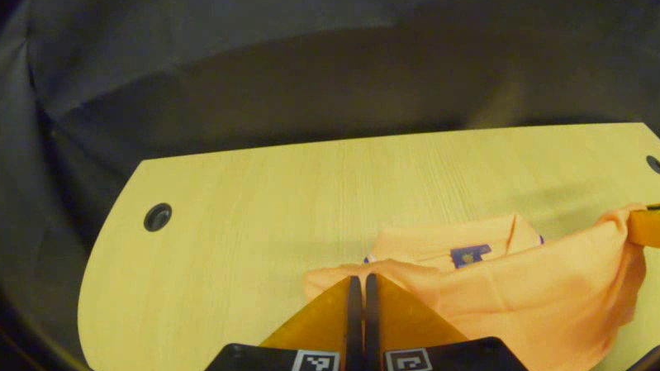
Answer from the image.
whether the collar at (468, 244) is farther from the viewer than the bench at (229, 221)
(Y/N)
N
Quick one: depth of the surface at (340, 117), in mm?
386 mm
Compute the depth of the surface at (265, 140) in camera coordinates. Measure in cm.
43.2 cm
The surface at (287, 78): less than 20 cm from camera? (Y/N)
N
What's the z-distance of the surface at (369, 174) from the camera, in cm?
36.0 cm
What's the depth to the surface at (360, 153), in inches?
15.5 in
